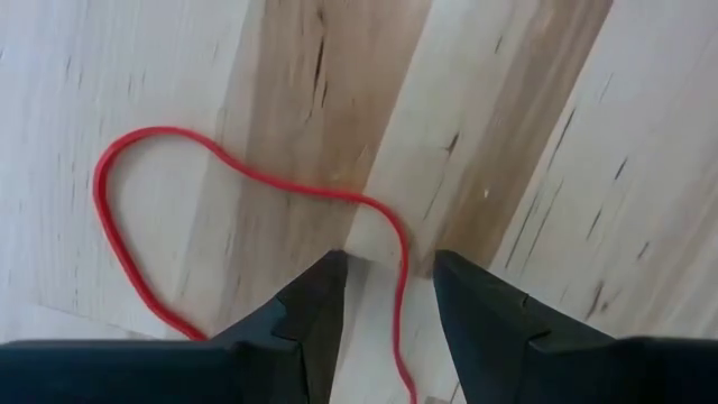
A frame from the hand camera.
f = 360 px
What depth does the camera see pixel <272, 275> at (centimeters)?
11.0 centimeters

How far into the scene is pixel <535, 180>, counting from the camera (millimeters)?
104 millimeters

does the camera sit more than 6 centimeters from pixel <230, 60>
Yep

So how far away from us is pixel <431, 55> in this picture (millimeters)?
95 millimeters

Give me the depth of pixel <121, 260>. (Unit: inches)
4.2 inches

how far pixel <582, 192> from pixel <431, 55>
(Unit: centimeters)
5.9 centimeters

